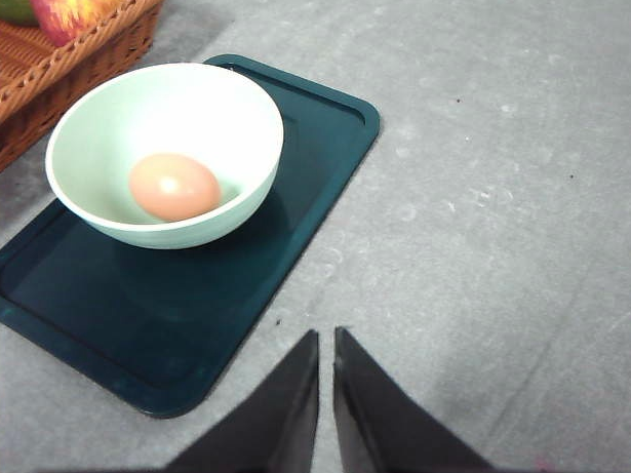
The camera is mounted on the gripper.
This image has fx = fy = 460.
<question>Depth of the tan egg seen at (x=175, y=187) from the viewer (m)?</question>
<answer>0.272 m</answer>
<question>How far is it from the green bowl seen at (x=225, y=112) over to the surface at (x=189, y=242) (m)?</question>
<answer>0.098 m</answer>
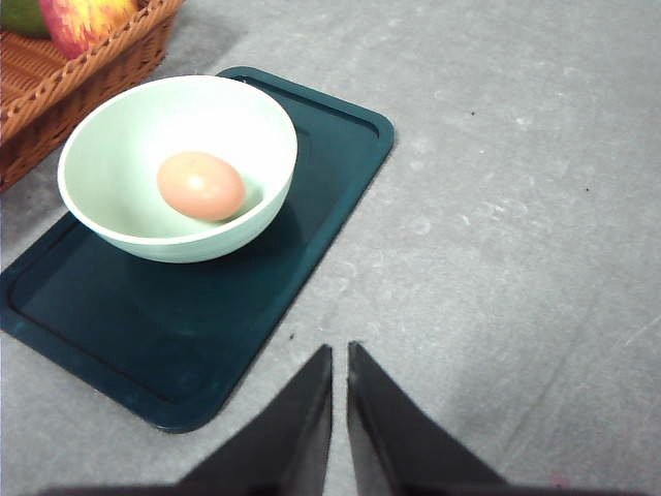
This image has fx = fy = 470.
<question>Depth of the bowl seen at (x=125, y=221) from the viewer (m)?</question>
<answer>0.276 m</answer>
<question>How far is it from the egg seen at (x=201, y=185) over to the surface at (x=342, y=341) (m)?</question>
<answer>0.123 m</answer>
